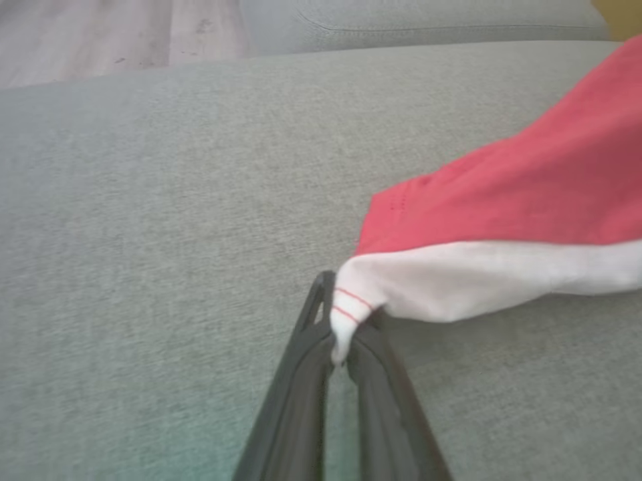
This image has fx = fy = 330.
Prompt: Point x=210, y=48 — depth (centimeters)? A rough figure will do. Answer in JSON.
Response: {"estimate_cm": 113}

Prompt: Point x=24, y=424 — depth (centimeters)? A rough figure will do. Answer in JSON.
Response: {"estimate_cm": 10}

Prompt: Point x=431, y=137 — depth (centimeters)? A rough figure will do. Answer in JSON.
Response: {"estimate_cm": 19}

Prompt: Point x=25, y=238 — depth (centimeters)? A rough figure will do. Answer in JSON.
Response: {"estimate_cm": 15}

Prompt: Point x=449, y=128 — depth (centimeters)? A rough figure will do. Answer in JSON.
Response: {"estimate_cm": 19}

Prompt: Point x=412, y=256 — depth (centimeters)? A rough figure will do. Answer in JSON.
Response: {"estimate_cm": 10}

